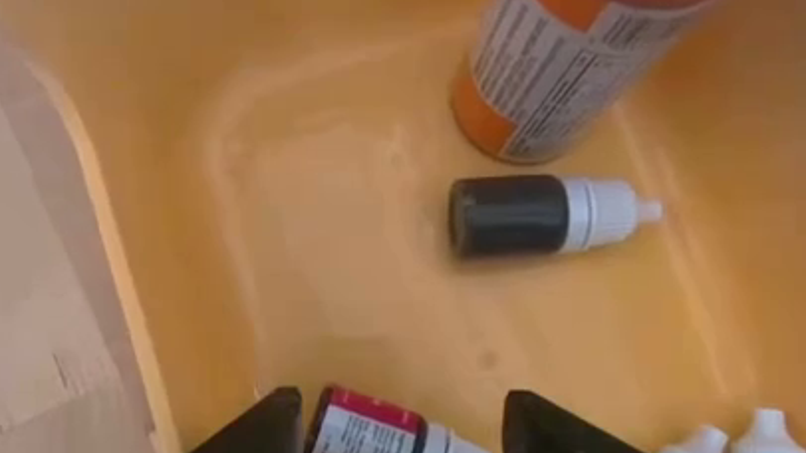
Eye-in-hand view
Prompt: What is the forward (approach-axis) distance from the jaw tips to the orange bottle located at [594, 8]?
Response: 1.5 cm

Prompt: Is the orange bottle located at [594, 8] on the left or right of the gripper as seen in the photo?
Response: right

